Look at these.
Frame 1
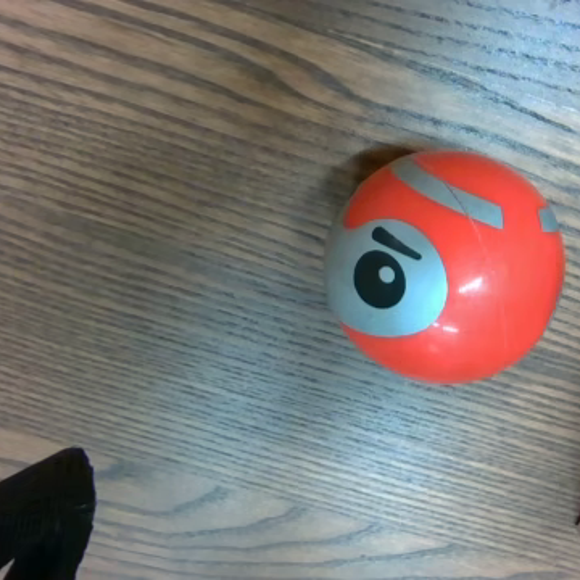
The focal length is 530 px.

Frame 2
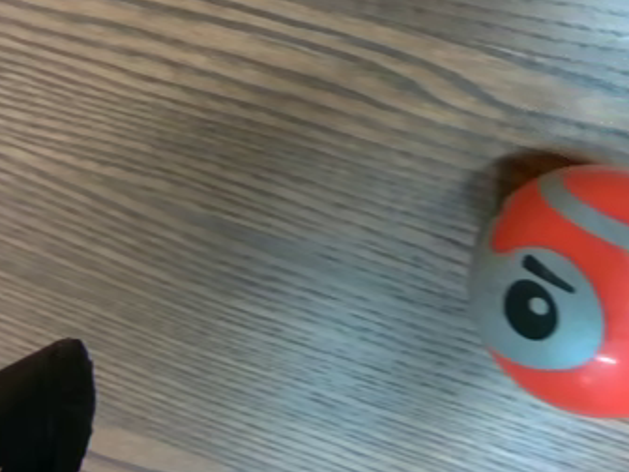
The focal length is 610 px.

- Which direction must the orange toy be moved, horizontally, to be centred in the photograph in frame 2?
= left
